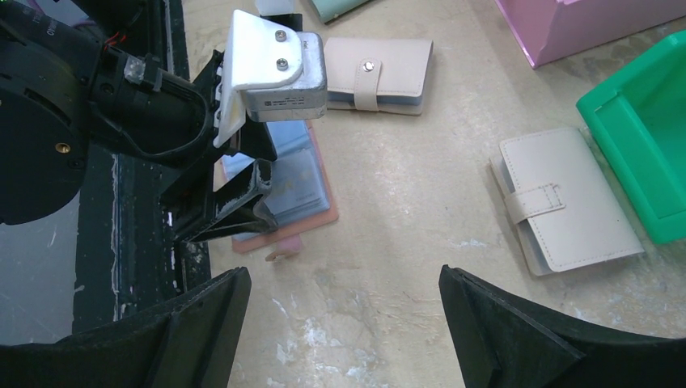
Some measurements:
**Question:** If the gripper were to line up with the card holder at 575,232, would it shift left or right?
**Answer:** It's right for the card holder at 575,232.

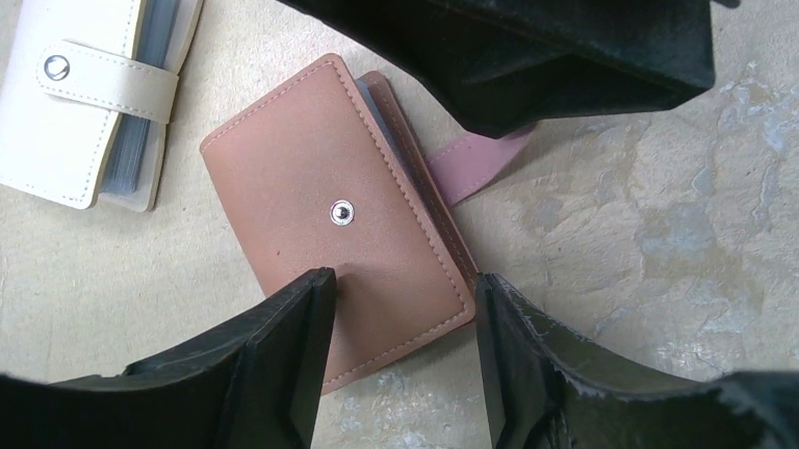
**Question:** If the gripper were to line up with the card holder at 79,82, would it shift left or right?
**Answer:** It's left for the card holder at 79,82.

